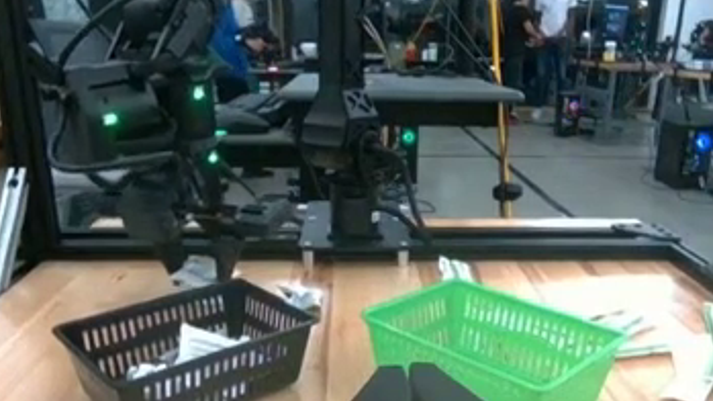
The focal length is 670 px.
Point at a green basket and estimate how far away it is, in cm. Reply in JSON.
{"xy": [519, 348], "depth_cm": 51.0}
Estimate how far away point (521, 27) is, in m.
4.04
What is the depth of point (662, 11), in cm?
387.4
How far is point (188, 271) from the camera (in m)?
0.72
